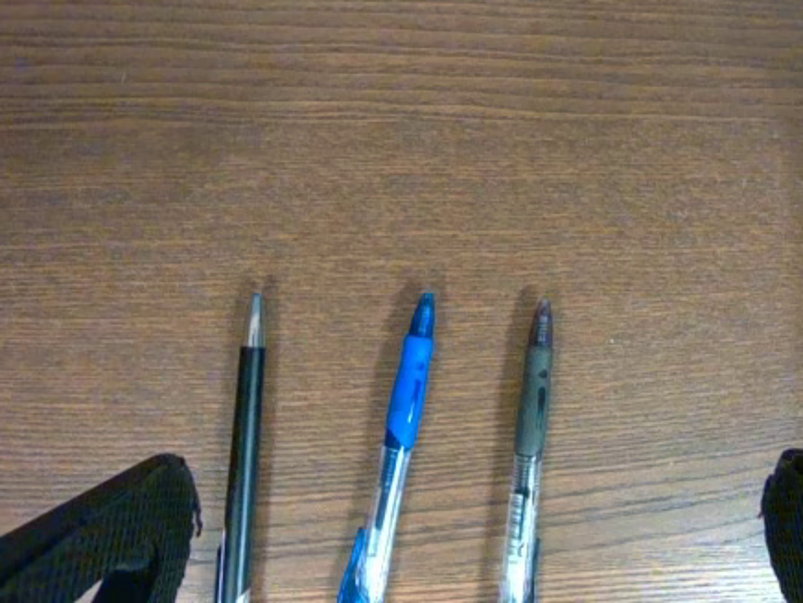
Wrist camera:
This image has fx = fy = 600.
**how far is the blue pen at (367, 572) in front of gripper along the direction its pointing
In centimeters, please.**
Something like 7.5 centimeters.

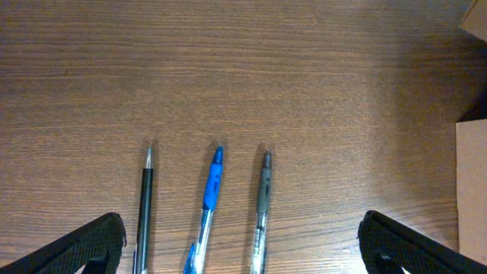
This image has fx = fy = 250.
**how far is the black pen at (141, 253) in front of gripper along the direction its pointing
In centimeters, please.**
Something like 7.5 centimeters.

